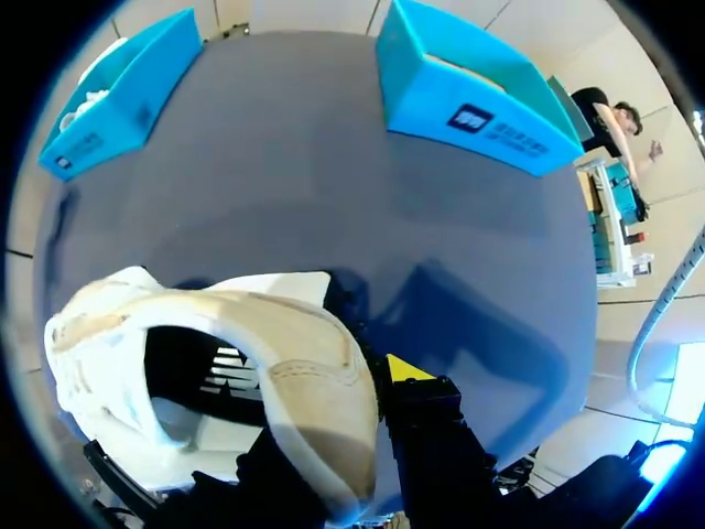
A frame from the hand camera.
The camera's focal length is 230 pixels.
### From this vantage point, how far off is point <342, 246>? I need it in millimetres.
265 millimetres

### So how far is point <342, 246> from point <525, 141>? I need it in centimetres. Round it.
35 centimetres

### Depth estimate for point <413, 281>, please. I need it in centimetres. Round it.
28 centimetres

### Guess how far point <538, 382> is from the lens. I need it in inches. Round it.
13 inches

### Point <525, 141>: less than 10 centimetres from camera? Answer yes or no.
no

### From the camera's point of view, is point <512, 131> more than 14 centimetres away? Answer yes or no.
yes

